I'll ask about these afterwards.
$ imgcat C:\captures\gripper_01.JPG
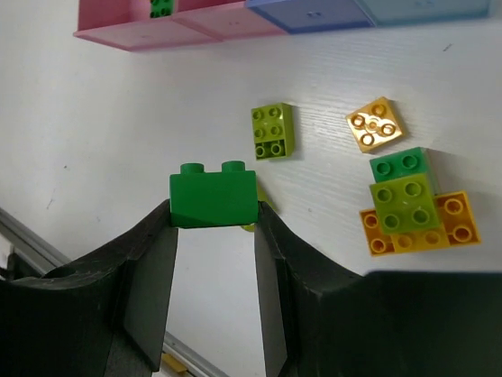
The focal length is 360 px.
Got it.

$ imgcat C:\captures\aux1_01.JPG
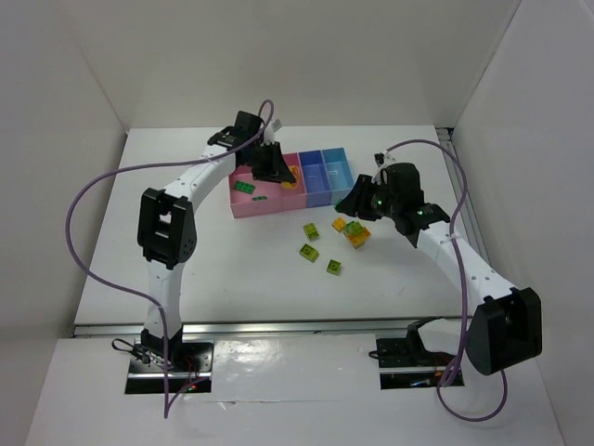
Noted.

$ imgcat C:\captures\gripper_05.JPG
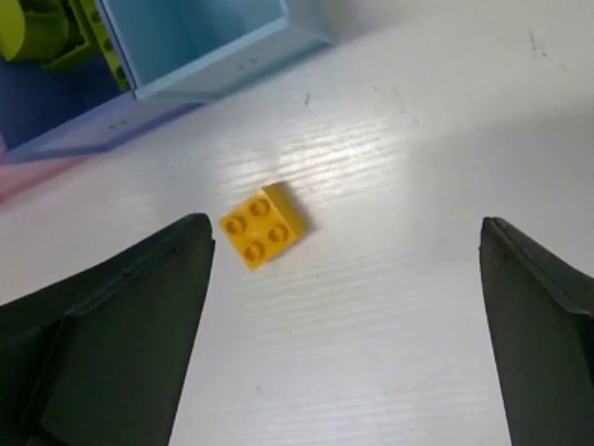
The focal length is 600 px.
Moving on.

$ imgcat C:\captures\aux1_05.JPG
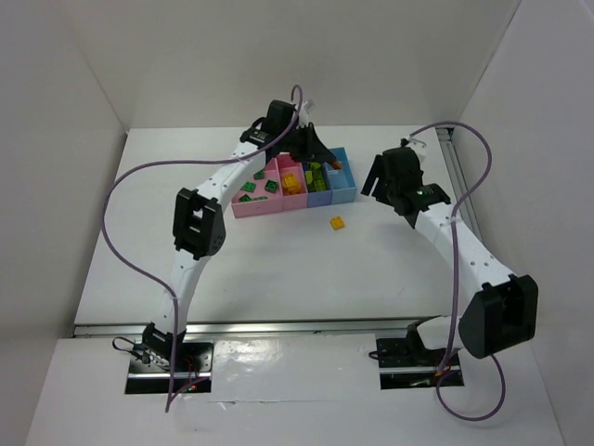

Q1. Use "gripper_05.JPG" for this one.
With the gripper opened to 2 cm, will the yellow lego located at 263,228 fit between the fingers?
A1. no

